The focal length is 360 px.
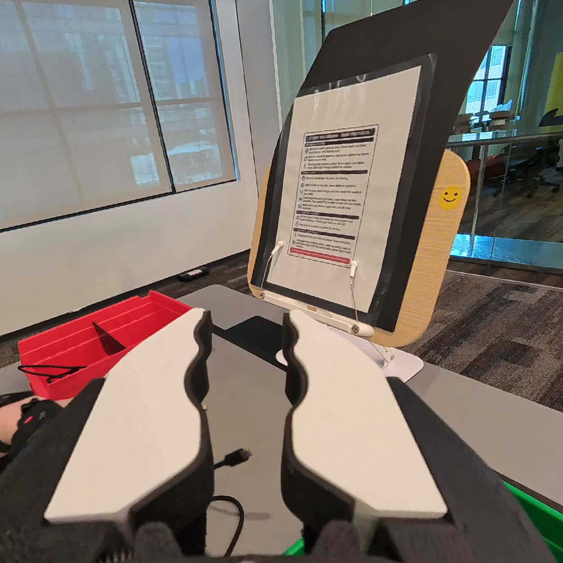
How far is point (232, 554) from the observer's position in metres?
0.339

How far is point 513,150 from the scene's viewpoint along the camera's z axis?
5203mm

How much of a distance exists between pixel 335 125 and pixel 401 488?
53.6 centimetres

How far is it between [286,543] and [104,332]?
1.672 feet

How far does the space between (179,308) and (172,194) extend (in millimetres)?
2816

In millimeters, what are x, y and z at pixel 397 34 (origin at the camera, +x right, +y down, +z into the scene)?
(150, -324, 557)

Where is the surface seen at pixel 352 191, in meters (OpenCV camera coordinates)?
(0.090, -0.115, 0.518)

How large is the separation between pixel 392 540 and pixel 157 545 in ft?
0.125

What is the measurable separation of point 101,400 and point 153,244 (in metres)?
3.371

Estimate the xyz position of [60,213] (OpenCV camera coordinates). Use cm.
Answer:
(-171.6, -50.5, 274.2)

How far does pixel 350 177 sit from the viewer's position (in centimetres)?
52.2

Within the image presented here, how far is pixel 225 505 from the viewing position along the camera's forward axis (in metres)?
0.391

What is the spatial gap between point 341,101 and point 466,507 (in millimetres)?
545

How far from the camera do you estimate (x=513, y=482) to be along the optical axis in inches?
16.01

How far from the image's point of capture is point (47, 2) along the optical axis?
8.401 ft

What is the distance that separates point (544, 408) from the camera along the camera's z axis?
51.0 cm

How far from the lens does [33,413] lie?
285mm

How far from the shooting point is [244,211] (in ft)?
12.726
